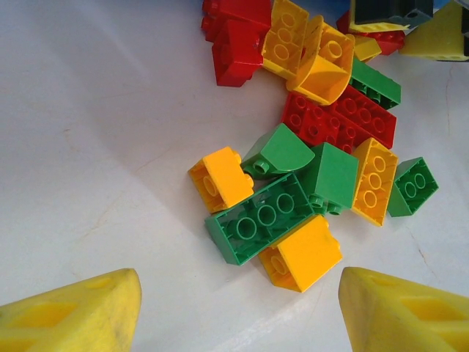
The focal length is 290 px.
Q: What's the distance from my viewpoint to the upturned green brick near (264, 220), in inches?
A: 7.1 in
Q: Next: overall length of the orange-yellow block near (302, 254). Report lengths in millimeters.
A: 50 mm
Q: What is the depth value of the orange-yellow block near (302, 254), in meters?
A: 0.171 m
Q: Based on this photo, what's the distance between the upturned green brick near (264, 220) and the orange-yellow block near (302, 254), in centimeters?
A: 3.0 cm
